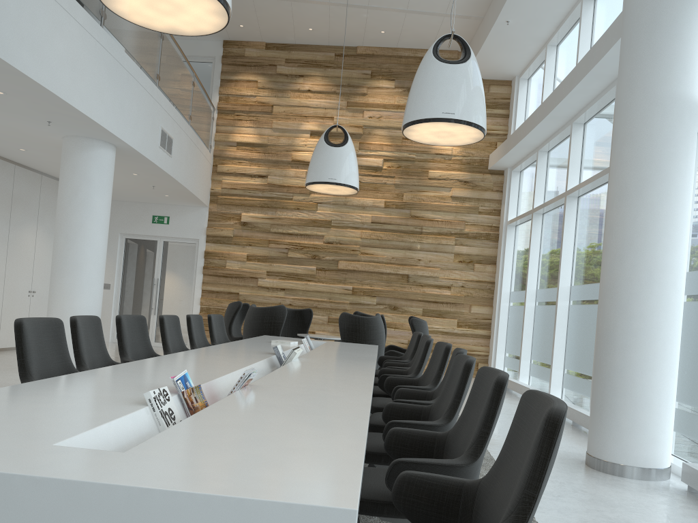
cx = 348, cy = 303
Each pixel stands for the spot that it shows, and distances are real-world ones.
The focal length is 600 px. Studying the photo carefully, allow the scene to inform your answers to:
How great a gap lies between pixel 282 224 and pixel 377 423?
9.24m

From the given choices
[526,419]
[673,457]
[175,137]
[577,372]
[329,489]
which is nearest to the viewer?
[329,489]

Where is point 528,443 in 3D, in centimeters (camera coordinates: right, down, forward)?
(52, 41, 176)

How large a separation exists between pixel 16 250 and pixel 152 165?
2.93 metres

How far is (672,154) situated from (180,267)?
1034 cm

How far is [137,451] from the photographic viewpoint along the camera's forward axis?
1664mm

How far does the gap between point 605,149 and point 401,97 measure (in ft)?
18.4

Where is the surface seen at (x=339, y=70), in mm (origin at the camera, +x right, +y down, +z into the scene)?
(-194, -4907, 12726)

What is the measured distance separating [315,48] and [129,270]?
6.22 meters

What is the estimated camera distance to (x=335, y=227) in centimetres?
1271

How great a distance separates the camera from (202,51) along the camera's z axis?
514 inches

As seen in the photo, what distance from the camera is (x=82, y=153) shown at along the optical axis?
778 cm

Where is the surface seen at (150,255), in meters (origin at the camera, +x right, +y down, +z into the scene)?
(-4.32, -1.04, 13.19)

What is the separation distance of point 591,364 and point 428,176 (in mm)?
5961

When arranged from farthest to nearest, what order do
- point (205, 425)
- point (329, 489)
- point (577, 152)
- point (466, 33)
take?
point (466, 33), point (577, 152), point (205, 425), point (329, 489)

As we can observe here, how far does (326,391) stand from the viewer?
10.3 ft

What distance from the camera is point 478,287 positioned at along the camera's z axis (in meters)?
12.4

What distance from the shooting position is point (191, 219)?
13006 millimetres

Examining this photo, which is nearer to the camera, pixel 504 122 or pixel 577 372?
pixel 577 372

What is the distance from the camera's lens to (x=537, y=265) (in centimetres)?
1050

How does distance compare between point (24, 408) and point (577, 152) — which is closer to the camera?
point (24, 408)

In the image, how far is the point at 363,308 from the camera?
12621 millimetres

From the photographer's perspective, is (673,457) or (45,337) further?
(673,457)
